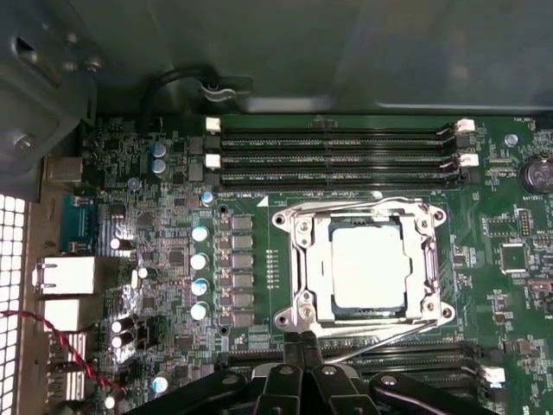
* **the point at column 521, row 21 vs the cpu cover at column 426, row 258 closest:** the point at column 521, row 21
* **Distance (the green circuit board at column 260, row 268, the cpu cover at column 426, row 258):** 0.094 m
* **the point at column 394, row 392 distance from viewpoint:** 0.098 m
* **the green circuit board at column 260, row 268 vs the point at column 28, row 285 farther:** the green circuit board at column 260, row 268
* **further back: the point at column 314, row 233 or the point at column 49, row 92:** the point at column 314, row 233
* **depth to the point at column 368, row 162:** 0.201 m
* **the point at column 163, row 258 camera distance:** 0.189 m
* **the point at column 314, row 233–the point at column 49, row 92 distance:** 0.136 m
